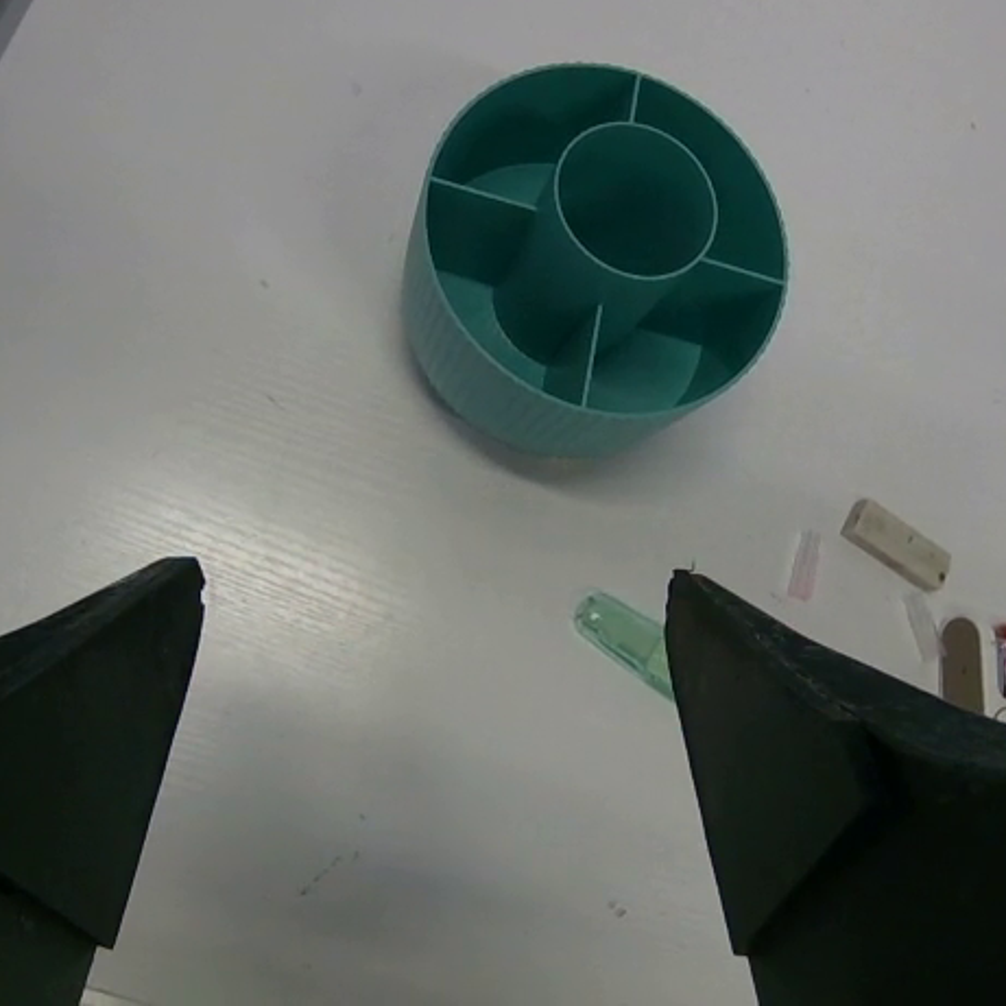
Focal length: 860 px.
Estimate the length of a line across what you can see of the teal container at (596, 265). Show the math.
Actual span ≈ 15.8 cm
Edges: (550, 455), (645, 76)
Span in the image = √((645 - 550)² + (455 - 76)²) = 391 px
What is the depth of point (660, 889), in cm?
37.5
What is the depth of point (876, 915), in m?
0.072
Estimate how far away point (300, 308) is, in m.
0.396
